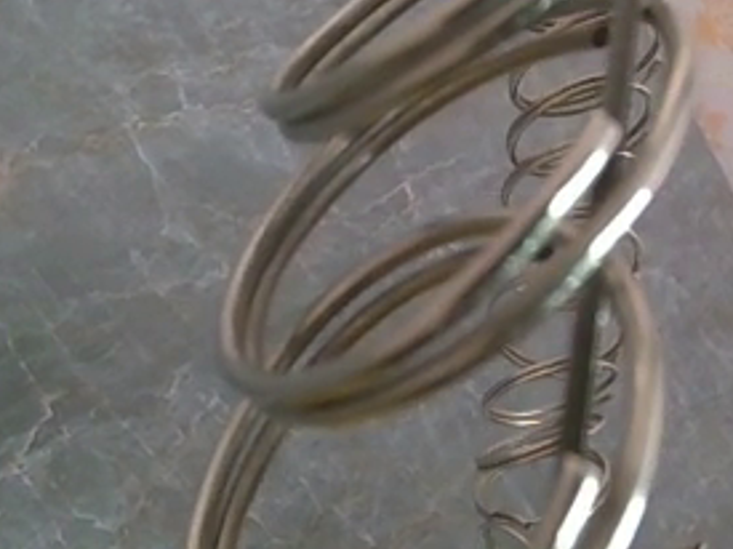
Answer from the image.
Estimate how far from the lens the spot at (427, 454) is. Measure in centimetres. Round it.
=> Measured from the camera, the spot at (427, 454) is 40 centimetres away.
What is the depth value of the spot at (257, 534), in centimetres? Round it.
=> The spot at (257, 534) has a depth from the camera of 33 centimetres.
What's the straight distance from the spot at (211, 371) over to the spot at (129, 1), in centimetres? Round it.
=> The actual distance between the spot at (211, 371) and the spot at (129, 1) is close to 16 centimetres.
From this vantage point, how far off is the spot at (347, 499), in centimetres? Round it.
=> Along the camera's viewing axis, the spot at (347, 499) is 36 centimetres out.
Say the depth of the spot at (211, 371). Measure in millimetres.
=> From the viewpoint of this photo, the spot at (211, 371) is 351 millimetres away.
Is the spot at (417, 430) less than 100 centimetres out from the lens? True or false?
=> true
